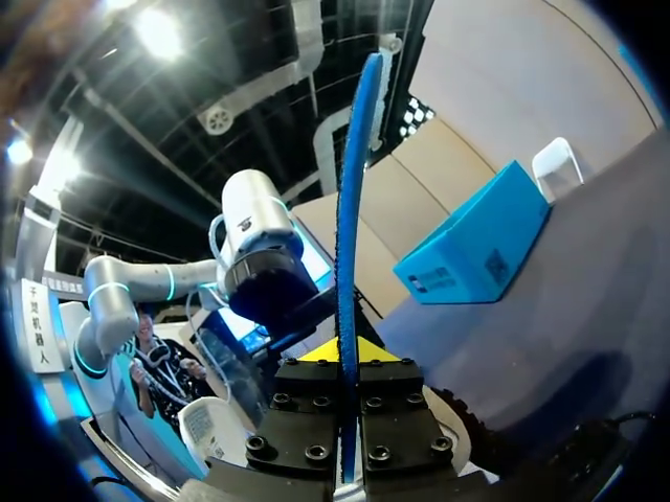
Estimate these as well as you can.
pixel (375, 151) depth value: 221.5 inches
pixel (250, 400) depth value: 72.8 inches
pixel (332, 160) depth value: 212.2 inches
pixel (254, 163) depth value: 166.1 inches
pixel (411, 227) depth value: 91.5 inches
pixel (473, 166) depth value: 84.0 inches
